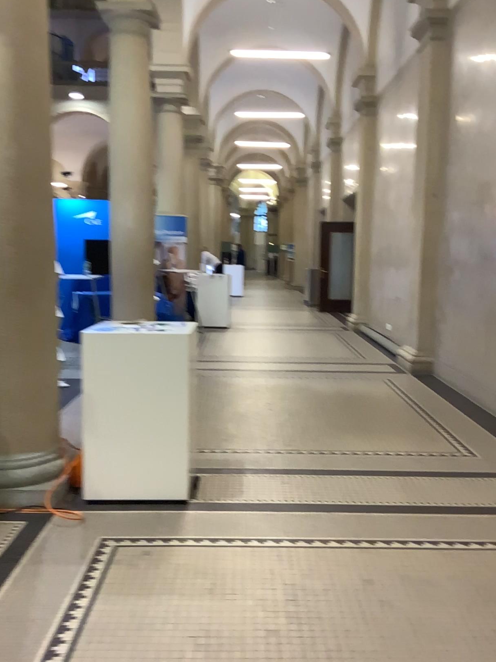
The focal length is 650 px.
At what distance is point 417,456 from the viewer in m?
4.65

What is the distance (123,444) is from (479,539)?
6.50ft

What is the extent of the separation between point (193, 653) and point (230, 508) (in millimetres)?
1353

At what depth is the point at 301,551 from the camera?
126 inches

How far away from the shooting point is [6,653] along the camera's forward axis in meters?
2.36

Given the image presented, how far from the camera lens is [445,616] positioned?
2631 millimetres

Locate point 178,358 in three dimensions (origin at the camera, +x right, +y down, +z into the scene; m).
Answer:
(-0.39, 0.15, 3.70)

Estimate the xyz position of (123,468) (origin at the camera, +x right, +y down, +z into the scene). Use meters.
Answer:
(-0.71, 0.79, 3.76)

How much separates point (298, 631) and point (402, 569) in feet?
2.35

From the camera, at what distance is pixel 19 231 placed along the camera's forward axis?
364 centimetres

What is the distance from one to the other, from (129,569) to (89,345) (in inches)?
50.2

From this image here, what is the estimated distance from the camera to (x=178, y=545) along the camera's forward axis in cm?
325

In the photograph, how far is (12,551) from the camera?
3.15m

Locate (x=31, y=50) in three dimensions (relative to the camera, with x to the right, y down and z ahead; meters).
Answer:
(-1.19, -1.53, 3.57)

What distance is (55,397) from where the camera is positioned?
3.96m

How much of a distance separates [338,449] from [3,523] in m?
2.34

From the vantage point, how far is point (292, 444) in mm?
4866
